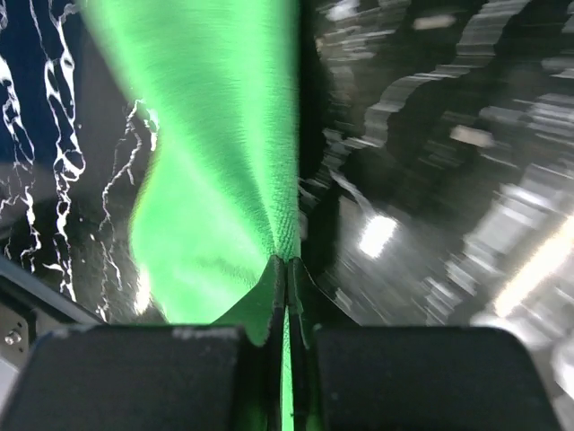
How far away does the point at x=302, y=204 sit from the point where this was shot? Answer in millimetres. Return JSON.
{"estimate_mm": 190}
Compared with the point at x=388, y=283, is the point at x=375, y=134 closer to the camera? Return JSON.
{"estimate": true}
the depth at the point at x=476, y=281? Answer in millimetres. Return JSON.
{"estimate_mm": 171}
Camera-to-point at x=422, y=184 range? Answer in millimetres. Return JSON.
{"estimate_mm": 163}
